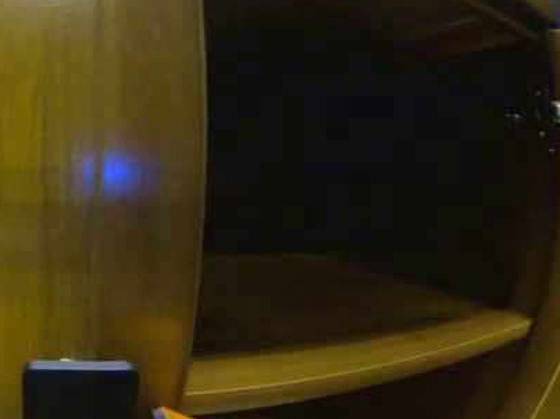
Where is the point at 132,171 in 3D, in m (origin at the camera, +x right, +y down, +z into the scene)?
(-0.041, -0.012, 0.120)

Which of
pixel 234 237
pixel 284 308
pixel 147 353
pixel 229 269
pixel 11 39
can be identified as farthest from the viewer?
pixel 234 237

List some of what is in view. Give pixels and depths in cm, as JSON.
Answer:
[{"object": "shelf", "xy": [346, 350], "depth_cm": 21.8}]

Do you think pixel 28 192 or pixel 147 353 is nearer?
pixel 28 192

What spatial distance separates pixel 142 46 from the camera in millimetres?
119

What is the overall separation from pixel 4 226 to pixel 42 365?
47 millimetres

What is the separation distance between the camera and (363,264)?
1.460 ft

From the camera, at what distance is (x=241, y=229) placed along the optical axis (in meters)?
0.48

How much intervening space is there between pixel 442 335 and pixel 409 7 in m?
0.21

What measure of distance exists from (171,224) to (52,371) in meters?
0.06

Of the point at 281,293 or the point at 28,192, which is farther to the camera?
the point at 281,293

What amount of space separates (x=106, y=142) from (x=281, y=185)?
1.267 ft

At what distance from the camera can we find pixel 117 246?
0.12m

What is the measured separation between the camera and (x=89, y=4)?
11.1 centimetres

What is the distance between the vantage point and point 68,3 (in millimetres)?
108

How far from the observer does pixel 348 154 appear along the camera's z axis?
19.51 inches

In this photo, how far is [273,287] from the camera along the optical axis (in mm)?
333

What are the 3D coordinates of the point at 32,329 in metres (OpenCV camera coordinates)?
(-0.071, 0.042, 0.112)
